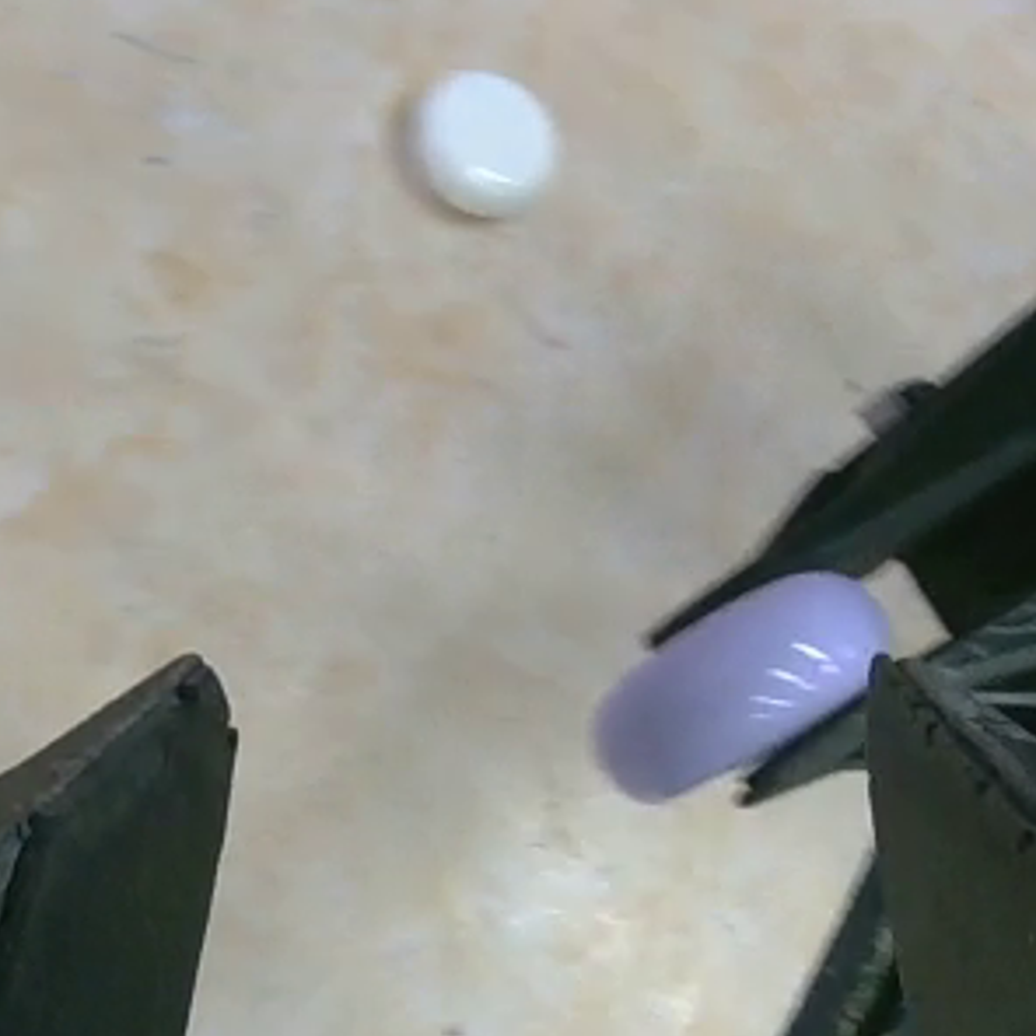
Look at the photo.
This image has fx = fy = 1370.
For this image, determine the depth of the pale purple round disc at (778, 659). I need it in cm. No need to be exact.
20 cm

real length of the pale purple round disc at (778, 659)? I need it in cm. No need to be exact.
5 cm

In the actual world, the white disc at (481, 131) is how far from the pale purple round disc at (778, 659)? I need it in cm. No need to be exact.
28 cm

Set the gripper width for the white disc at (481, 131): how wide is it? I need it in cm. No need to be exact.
5 cm

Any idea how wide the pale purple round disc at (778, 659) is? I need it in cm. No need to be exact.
2 cm

